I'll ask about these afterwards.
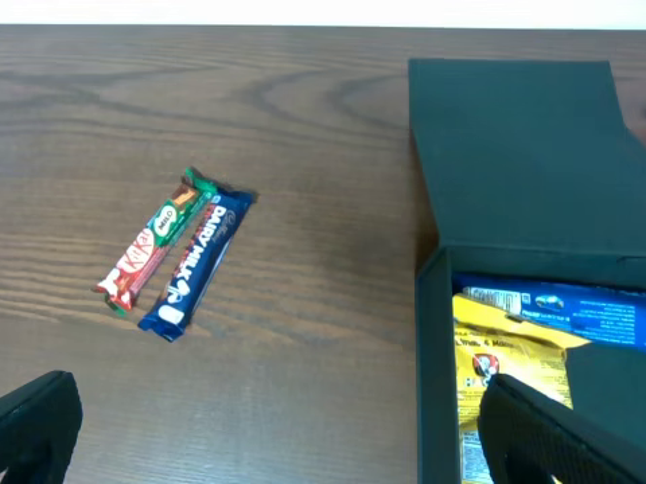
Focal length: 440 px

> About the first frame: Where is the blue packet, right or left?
Right.
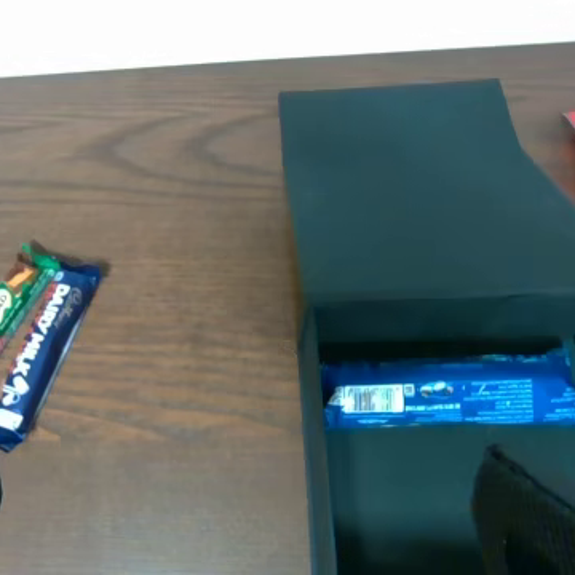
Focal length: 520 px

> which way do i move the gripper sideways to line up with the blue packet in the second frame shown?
Right.
